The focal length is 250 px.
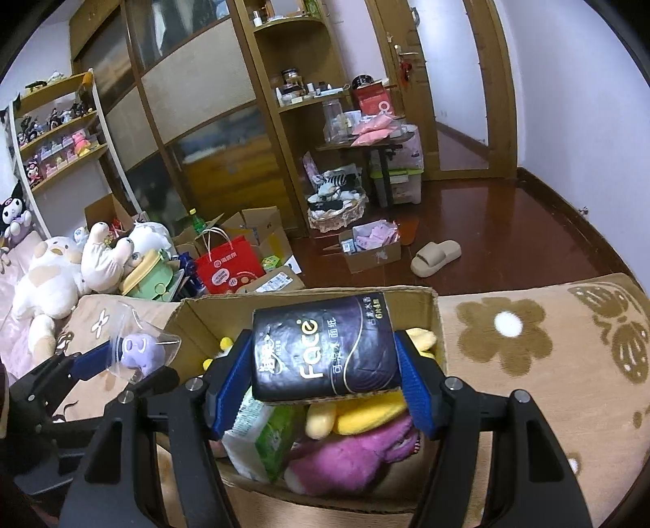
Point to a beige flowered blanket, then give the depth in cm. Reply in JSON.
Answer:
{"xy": [528, 366], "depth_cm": 17.3}

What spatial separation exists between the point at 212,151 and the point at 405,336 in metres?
1.433

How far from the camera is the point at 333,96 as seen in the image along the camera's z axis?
927mm

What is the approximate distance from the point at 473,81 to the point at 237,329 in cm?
189.4

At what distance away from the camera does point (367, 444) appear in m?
0.128

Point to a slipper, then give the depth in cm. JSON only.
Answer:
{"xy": [435, 254], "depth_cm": 89.1}

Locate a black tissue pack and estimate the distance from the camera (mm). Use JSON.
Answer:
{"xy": [323, 345], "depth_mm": 102}

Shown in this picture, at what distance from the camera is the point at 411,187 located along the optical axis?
4.221 feet

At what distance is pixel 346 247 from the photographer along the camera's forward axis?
1.014m

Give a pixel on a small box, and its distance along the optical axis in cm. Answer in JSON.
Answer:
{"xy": [370, 244], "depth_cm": 99.9}

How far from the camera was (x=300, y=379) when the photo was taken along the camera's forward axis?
9.7 centimetres

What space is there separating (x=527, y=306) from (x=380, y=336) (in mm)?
245

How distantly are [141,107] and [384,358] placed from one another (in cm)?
165.9

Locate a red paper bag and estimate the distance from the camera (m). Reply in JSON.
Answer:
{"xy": [228, 264], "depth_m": 0.885}

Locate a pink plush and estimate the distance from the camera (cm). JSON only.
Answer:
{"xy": [358, 455], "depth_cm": 12.3}

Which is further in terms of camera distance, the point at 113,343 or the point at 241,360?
the point at 113,343

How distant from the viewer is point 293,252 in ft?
4.152

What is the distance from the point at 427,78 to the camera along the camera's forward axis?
1136 millimetres

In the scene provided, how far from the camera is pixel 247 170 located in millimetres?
1225

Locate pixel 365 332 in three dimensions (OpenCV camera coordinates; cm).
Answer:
(1.8, 2.6, 10.4)

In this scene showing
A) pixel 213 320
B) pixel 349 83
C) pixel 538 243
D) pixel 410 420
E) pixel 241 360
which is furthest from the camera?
pixel 349 83

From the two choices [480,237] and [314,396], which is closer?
[314,396]

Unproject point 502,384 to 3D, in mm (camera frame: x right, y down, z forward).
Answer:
(168, 108, 174)
